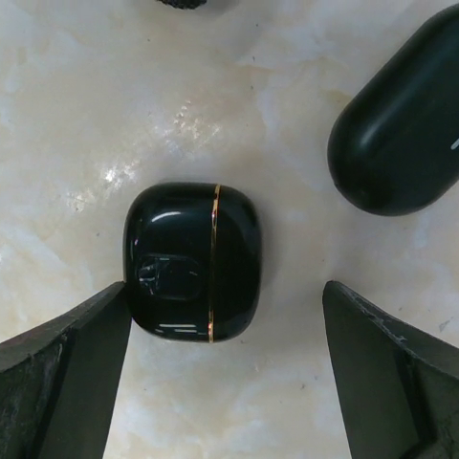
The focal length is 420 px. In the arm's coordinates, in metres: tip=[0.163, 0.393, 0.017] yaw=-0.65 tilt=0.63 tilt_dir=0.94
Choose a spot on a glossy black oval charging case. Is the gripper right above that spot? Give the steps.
Glossy black oval charging case: at (450, 95)
Where the gripper would land: (227, 289)
Gap right in the picture ≈ 0.060 m
Gap up in the picture ≈ 0.065 m
Picture right, in the arm's axes = (cos(yaw), sin(yaw)) = (cos(-0.65), sin(-0.65)) = (0.796, -0.605)
Picture up, in the arm's axes = (-sin(yaw), cos(yaw)) = (0.605, 0.796)
Move = gap right * picture right + gap up * picture up = 0.060 * (0.796, -0.605) + 0.065 * (0.605, 0.796) = (0.087, 0.015) m
Target = tip + move = (0.163, 0.393) + (0.087, 0.015) = (0.250, 0.408) m
Length of the move = sqrt(0.087^2 + 0.015^2) = 0.088 m
Lined up (within 0.02 m)? 0.088 >= 0.02, so no
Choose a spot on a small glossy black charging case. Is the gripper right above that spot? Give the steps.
Small glossy black charging case: at (191, 244)
Where the gripper would land: (227, 289)
Gap right in the picture ≈ -0.011 m
Gap up in the picture ≈ 0.022 m
Picture right, in the arm's axes = (cos(yaw), sin(yaw)) = (cos(-0.65), sin(-0.65)) = (0.796, -0.605)
Picture up, in the arm's axes = (-sin(yaw), cos(yaw)) = (0.605, 0.796)
Move = gap right * picture right + gap up * picture up = -0.011 * (0.796, -0.605) + 0.022 * (0.605, 0.796) = (0.005, 0.024) m
Target = tip + move = (0.163, 0.393) + (0.005, 0.024) = (0.168, 0.417) m
Length of the move = sqrt(0.005^2 + 0.024^2) = 0.025 m
Lined up (within 0.02 m)? 0.025 >= 0.02, so no
